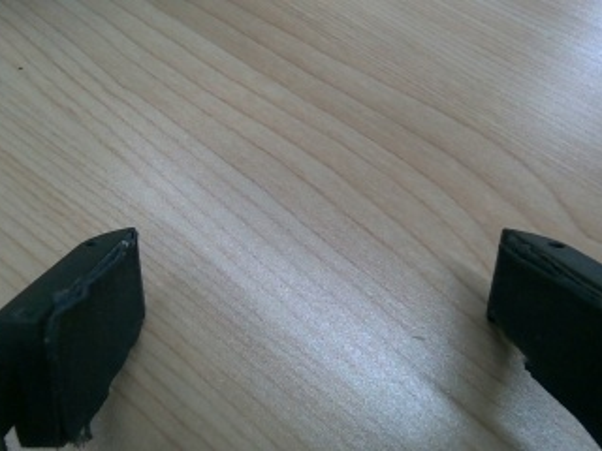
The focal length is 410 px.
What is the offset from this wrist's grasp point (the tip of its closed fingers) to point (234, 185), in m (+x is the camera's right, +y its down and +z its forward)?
(-0.022, -0.018, 0.005)

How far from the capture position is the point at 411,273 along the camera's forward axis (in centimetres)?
10.8

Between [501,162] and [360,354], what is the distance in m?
0.073

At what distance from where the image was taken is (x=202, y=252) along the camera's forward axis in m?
0.108

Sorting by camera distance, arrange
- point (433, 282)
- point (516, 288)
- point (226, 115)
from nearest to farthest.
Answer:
point (516, 288) < point (433, 282) < point (226, 115)

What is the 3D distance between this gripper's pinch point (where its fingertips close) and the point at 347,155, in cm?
3.2

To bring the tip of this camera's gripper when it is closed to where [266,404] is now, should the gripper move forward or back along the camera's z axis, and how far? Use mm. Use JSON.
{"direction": "back", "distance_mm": 21}

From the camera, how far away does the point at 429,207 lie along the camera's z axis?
117 mm

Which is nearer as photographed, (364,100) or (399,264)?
(399,264)

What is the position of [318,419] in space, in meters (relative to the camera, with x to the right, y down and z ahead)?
(0.004, 0.043, 0.090)

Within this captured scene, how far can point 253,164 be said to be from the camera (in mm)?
122

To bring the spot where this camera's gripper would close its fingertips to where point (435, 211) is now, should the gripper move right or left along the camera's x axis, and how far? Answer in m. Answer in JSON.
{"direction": "right", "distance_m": 0.035}

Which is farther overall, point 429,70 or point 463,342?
point 429,70

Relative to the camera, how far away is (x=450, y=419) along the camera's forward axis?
92 mm

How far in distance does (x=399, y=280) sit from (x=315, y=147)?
47mm

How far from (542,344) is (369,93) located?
9.3 cm

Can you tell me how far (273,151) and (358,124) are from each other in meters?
0.029

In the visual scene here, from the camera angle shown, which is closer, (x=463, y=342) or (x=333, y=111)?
(x=463, y=342)

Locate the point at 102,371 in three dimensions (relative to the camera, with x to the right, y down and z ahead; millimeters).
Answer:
(-35, 26, 70)

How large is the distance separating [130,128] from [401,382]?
0.106m

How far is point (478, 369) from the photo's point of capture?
9.7 centimetres

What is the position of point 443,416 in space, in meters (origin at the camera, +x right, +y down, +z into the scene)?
(0.031, 0.042, 0.092)

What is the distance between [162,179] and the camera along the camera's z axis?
118 millimetres

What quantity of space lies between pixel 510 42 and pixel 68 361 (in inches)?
6.61

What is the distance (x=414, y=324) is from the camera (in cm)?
10.1

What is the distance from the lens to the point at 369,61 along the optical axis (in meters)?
0.144

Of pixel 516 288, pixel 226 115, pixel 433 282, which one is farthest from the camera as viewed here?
pixel 226 115
